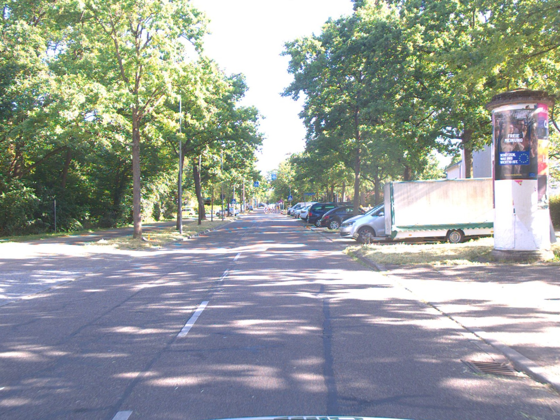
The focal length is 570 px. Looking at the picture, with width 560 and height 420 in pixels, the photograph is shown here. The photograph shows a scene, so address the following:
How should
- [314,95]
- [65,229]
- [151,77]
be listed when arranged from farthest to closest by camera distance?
[65,229] > [314,95] > [151,77]

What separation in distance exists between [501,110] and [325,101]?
18854 mm

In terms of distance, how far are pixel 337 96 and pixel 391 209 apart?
698 inches

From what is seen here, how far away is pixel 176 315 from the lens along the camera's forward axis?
8673 millimetres

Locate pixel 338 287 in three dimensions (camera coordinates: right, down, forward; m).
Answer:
(1.15, 1.44, 11.06)

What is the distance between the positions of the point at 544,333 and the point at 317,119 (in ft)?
96.0

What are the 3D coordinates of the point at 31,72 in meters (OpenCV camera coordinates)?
(-12.49, -6.60, 28.58)

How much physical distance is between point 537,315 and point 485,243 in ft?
37.0

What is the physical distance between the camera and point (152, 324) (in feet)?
25.9

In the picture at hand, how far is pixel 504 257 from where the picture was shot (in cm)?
1428

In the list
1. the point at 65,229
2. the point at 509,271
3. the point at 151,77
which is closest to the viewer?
the point at 509,271

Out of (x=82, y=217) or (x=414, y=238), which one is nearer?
(x=414, y=238)

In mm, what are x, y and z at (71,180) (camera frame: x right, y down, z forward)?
(-14533, -1984, 39706)

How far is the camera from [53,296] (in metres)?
11.3

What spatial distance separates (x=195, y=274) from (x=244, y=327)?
6.88 meters

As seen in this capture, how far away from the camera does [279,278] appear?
12408 mm

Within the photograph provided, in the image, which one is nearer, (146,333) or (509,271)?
(146,333)

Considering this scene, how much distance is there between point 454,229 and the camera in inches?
791

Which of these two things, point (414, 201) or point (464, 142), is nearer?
point (414, 201)

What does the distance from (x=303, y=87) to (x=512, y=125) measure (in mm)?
16748

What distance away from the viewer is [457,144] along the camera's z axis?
32885mm

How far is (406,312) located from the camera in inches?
332

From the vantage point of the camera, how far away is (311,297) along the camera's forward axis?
388 inches
